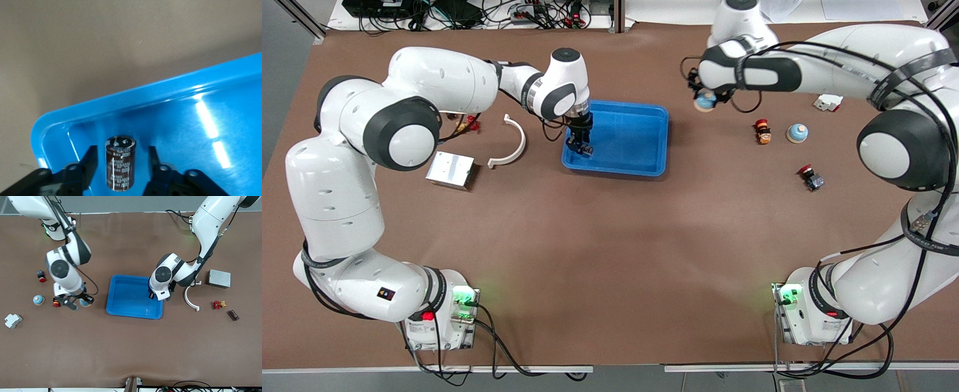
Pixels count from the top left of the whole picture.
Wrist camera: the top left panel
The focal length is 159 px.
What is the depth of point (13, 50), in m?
0.169
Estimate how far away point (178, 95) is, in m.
0.128
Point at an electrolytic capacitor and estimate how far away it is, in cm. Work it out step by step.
Pixel: (120, 163)
Endpoints: (106, 163), (134, 163)
Apparent size = 134 - 106 = 28 px
True size ~ 2.5 cm
Distance = focal length * true size / apparent size = 159 * 2.5 / 28 = 14.2 cm
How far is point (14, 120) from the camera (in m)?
0.190
